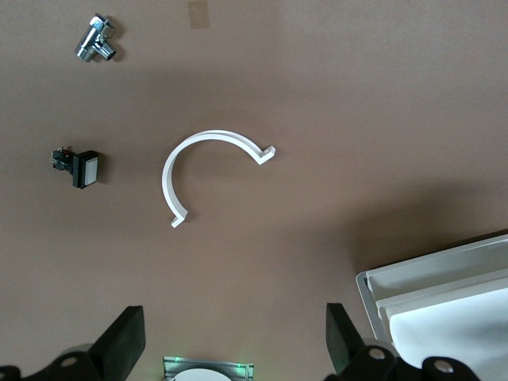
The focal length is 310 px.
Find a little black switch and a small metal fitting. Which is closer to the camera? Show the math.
Little black switch: pixel (79, 169), depth: about 43.2 cm
Small metal fitting: pixel (98, 40), depth: about 37.4 cm
Comparison: 37.4 < 43.2
Closer to the camera: small metal fitting
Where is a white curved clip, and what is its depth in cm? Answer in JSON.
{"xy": [169, 176], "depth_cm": 45.5}
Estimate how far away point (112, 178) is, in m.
0.47
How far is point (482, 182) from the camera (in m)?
0.45
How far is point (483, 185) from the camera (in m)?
0.45
